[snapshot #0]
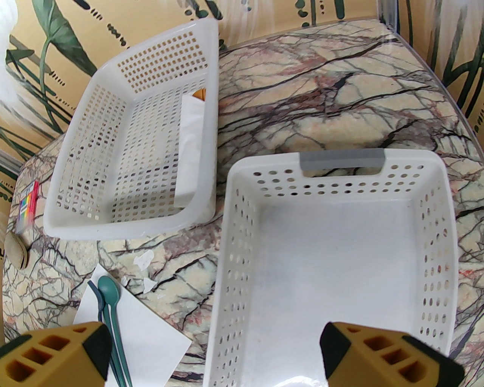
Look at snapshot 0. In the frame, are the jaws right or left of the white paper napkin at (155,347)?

right

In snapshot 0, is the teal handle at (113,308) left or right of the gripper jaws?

left

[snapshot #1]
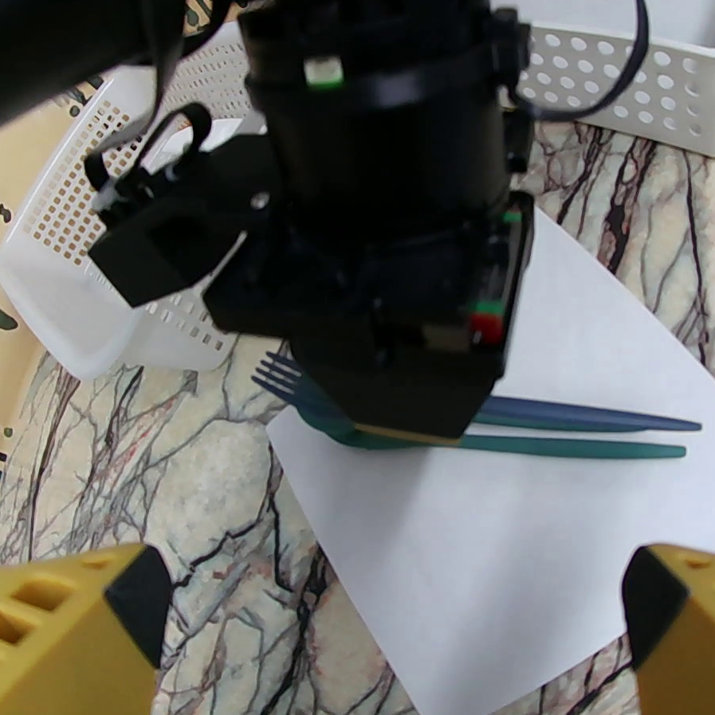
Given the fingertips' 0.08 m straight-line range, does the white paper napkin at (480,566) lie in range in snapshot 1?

no

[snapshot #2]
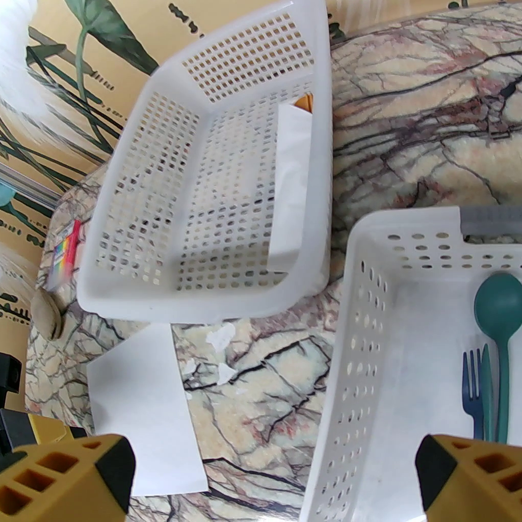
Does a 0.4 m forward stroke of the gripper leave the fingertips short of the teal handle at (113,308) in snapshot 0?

no

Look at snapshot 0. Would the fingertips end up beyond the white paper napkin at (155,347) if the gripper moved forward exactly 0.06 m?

no

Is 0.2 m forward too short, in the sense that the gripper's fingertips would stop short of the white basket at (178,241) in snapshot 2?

yes

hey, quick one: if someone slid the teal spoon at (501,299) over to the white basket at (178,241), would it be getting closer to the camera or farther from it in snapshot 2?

farther

